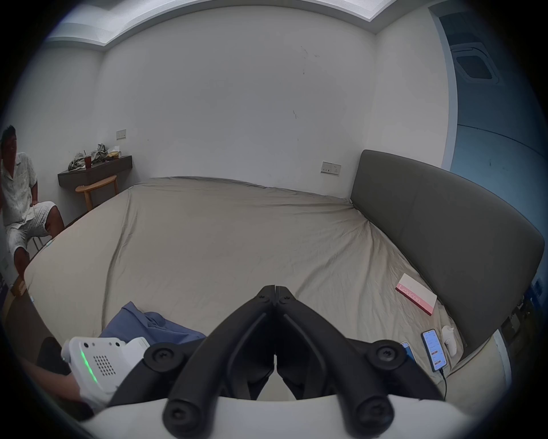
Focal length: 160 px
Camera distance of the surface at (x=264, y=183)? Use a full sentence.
The z-distance from the camera to the surface at (x=264, y=183) is 141.8 centimetres.
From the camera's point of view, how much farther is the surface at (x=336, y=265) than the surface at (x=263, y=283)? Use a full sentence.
From the viewpoint, the surface at (x=336, y=265) is farther than the surface at (x=263, y=283) by approximately 11.9 centimetres.
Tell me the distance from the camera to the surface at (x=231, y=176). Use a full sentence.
The surface at (x=231, y=176) has a depth from the camera of 137.7 centimetres.
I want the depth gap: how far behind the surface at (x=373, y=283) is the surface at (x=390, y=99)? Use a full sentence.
The surface at (x=390, y=99) sits deeper in the scene than the surface at (x=373, y=283), by 30.6 centimetres.
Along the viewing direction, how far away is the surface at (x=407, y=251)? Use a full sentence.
Looking through the camera, the surface at (x=407, y=251) is about 67.2 centimetres away.
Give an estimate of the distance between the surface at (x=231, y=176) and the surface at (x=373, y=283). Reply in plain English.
Straight-line distance, the surface at (x=231, y=176) to the surface at (x=373, y=283): 130.8 centimetres.
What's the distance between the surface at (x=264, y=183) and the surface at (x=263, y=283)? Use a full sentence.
The distance from the surface at (x=264, y=183) to the surface at (x=263, y=283) is 107.1 centimetres.
